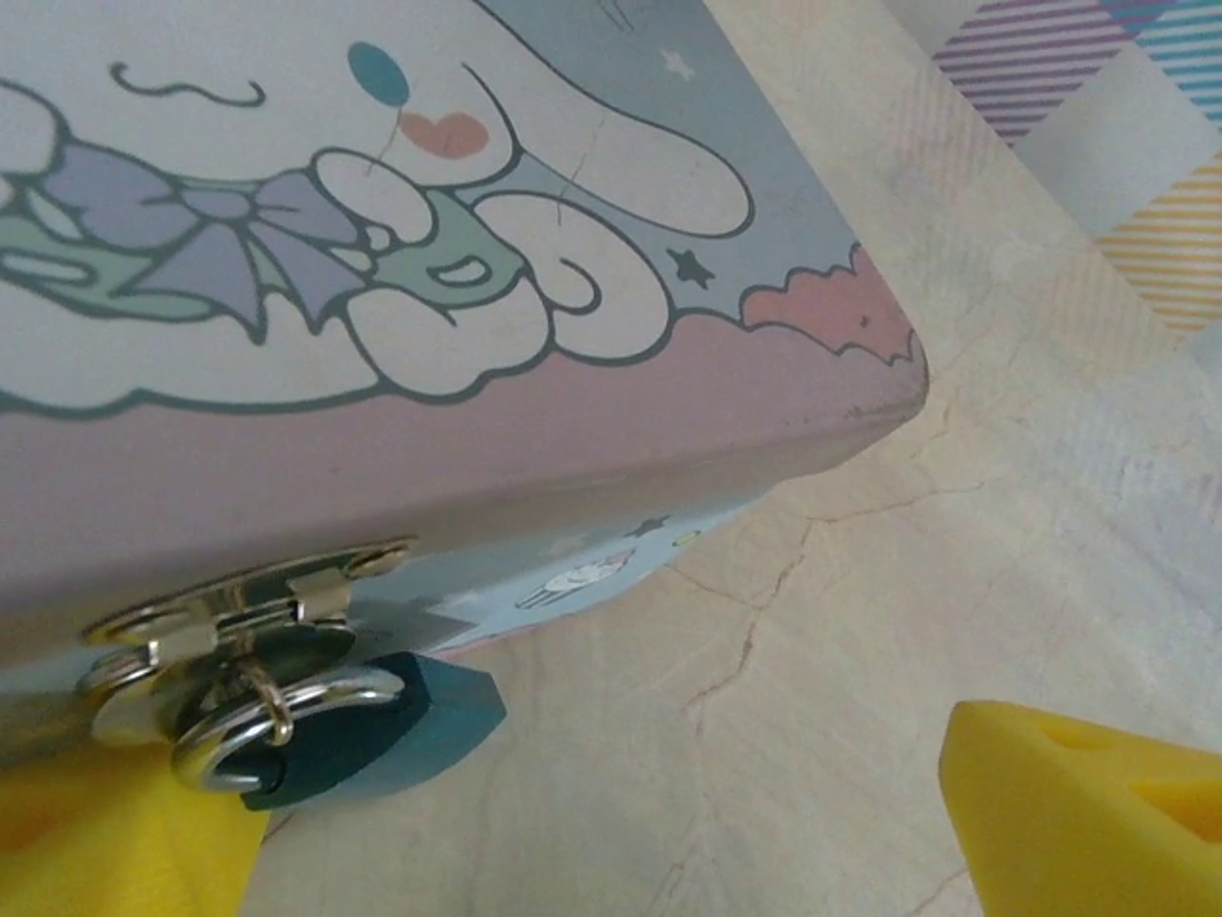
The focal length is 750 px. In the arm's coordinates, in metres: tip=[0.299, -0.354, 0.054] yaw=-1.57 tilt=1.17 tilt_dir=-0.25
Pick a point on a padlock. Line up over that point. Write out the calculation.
Padlock: at (384, 734)
Spot straight below the gripper: (494, 802)
Gap right in the picture: about -0.028 m
Gap up in the picture: about -0.003 m
Picture right, in the arm's axes = (cos(yaw), sin(yaw)) = (cos(-1.57), sin(-1.57)) = (0.001, -1.000)
Picture up, in the arm's axes = (-sin(yaw), cos(yaw)) = (1.000, 0.001)
Move = gap right * picture right + gap up * picture up = -0.028 * (0.001, -1.000) + (-0.003) * (1.000, 0.001) = (-0.003, 0.028) m
Goal = tip + move = (0.299, -0.354) + (-0.003, 0.028) = (0.296, -0.326) m
Length of the move = sqrt((-0.003)^2 + 0.028^2) = 0.028 m
Lined up already (within 0.02 m)? 0.028 >= 0.02, so no
